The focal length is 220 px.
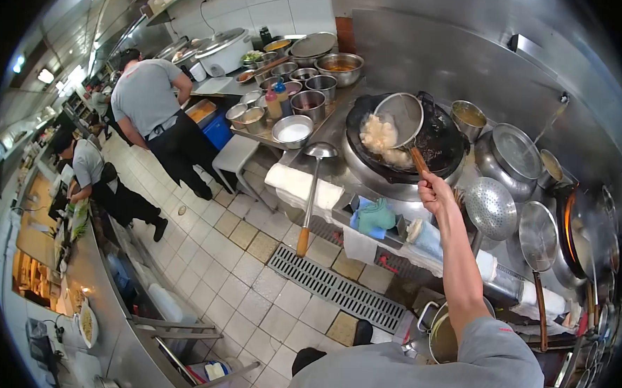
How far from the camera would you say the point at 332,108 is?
1049mm

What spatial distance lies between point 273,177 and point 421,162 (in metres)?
0.526

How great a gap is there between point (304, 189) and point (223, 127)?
127.6cm

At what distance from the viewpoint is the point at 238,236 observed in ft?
5.640

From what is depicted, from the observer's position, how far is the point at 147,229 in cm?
196.7

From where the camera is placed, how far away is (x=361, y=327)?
118.7 cm

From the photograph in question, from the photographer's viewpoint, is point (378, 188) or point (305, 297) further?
point (305, 297)

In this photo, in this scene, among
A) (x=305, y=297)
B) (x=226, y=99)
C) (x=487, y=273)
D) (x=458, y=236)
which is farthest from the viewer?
(x=226, y=99)

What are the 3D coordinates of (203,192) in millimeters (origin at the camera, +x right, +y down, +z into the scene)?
(-1047, -22, 1932)

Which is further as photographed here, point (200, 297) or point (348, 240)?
point (200, 297)

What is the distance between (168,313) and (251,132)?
1.192m

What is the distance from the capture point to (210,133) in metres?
1.624

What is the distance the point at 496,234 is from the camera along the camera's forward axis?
582mm

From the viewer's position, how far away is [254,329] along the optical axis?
1.292 m

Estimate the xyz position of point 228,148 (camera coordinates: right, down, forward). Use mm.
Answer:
(-645, -365, 1595)

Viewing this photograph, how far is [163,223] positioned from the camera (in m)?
1.932

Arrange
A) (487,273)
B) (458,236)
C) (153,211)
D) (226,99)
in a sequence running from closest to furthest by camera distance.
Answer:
(458,236), (487,273), (226,99), (153,211)

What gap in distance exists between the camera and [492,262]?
0.483 metres

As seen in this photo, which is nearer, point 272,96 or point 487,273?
point 487,273

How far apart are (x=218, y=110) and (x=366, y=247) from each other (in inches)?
64.76

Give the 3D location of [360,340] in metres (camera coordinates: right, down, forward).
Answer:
(0.310, 0.933, 1.128)

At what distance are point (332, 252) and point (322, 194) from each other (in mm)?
856

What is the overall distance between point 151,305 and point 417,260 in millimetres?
1503
